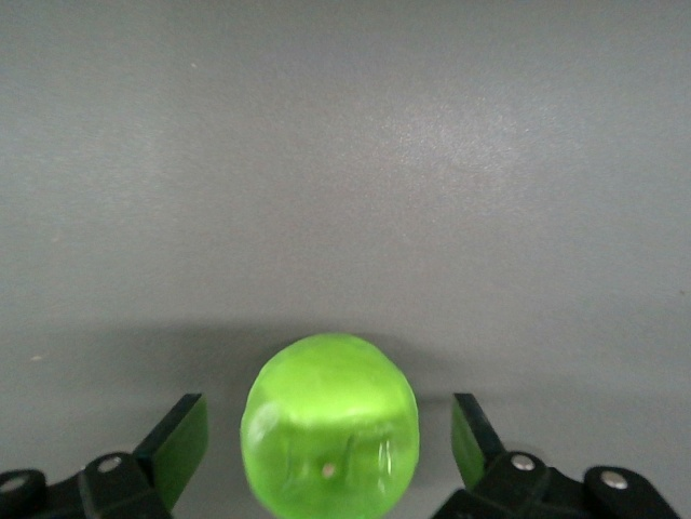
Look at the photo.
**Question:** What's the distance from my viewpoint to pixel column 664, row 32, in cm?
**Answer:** 21.0

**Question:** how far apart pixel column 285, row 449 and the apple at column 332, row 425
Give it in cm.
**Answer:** 1.8

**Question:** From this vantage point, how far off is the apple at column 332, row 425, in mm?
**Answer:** 148

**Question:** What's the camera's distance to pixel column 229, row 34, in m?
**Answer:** 0.210

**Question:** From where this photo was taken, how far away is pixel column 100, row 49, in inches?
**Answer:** 8.3

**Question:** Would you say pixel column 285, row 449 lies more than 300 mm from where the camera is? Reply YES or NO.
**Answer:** NO

